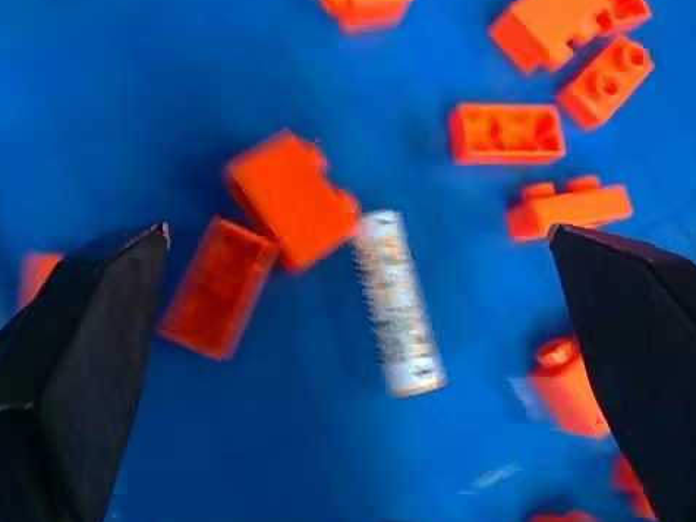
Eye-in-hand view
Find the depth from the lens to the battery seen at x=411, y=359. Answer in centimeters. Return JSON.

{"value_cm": 13.9}

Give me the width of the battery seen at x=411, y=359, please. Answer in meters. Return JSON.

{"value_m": 0.013}

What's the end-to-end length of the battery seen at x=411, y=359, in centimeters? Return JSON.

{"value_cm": 4.5}

